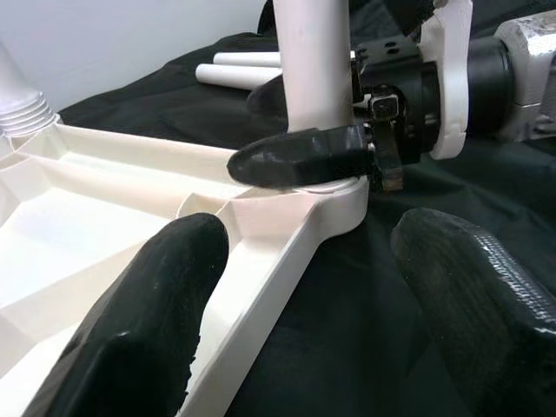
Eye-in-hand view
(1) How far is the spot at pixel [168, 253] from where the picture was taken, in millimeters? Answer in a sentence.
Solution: Along the camera's viewing axis, the spot at pixel [168, 253] is 72 mm out.
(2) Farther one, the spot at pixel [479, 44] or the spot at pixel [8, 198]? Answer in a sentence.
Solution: Between the spot at pixel [479, 44] and the spot at pixel [8, 198], the more distant from the lens is the spot at pixel [8, 198].
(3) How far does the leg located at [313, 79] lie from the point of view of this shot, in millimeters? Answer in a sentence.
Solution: From the viewpoint of this photo, the leg located at [313, 79] is 163 mm away.
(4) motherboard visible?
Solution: No
